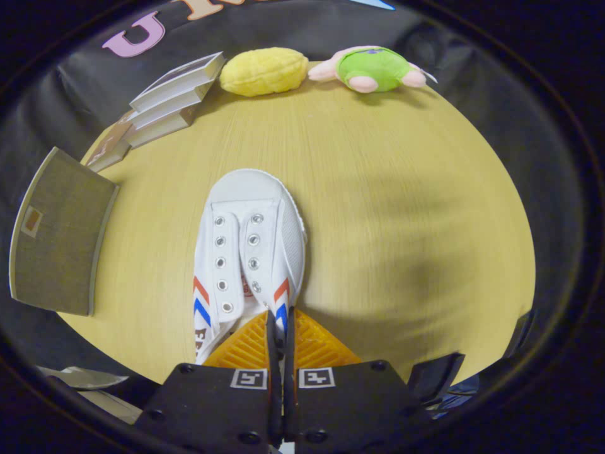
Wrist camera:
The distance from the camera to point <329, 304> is 178 mm.
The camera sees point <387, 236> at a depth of 198 mm.
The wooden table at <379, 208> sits 211 mm from the camera.
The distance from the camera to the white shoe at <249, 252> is 150 mm.
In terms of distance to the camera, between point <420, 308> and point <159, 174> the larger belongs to point <159, 174>.
